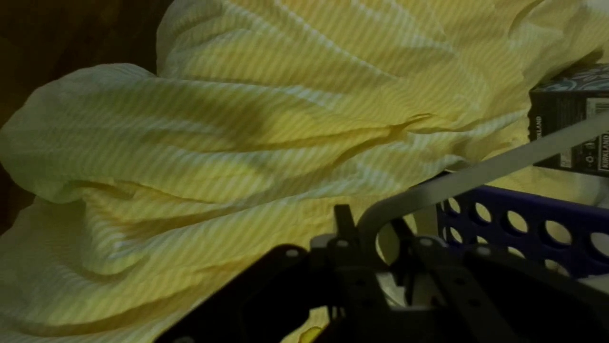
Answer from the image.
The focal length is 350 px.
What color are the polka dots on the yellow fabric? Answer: The yellow fabric has pale stripes, not polka dots.
Let me know the depth of the spot at (538, 202). Give it in millimetres. Answer: 271
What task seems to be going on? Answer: Handling a pale, curved rod-like object with a gripper
Estimate the distance from the camera to the spot at pixel (282, 27). Give it in millimetres. Answer: 279
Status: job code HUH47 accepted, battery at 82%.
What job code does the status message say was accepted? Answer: The accepted job code is HUH47.
how far away is the spot at (538, 202) from the spot at pixel (134, 277)
Give it in millimetres. Answer: 314
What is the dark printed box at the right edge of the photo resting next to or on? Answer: The dark printed box is by the yellow striped fabric, just above the basket with round holes.
How far back from the lens is the spot at pixel (297, 229)? Give it in millimetres. Answer: 285
